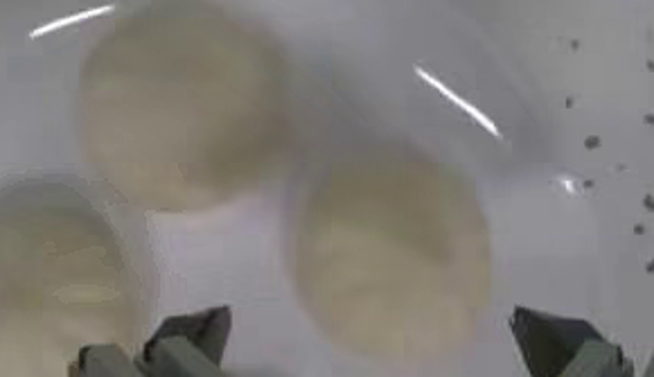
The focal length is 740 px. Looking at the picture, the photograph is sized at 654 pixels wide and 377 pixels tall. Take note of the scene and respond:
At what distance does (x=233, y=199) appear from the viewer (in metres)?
0.30

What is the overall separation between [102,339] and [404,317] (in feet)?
0.40

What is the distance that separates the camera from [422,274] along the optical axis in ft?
1.02

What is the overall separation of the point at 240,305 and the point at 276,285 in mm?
16

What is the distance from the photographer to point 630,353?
13.21 inches

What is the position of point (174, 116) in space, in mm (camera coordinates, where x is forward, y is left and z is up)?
(299, 61, 29)

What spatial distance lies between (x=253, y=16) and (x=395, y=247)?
0.371 ft

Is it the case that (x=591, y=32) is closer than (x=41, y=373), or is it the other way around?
(x=41, y=373)

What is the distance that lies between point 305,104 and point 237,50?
0.04 metres

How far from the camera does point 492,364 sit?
1.034 ft

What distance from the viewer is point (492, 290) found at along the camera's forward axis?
31.9cm

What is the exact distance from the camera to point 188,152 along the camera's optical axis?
0.981 ft

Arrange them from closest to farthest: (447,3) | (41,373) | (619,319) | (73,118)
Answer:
(41,373), (73,118), (447,3), (619,319)

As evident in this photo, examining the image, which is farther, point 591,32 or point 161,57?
point 591,32

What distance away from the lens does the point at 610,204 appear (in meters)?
0.35

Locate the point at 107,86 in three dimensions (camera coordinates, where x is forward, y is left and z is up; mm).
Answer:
(293, 87, 41)

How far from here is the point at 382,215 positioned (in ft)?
1.03

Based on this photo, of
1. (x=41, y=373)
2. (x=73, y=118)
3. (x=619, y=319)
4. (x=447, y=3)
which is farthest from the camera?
(x=619, y=319)

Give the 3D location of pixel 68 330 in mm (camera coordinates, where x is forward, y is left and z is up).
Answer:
(238, 82, -45)

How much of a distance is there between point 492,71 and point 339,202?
8.9 centimetres

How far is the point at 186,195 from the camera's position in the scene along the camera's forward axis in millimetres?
296

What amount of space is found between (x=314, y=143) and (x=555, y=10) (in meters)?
0.14

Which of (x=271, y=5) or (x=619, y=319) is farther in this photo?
(x=619, y=319)
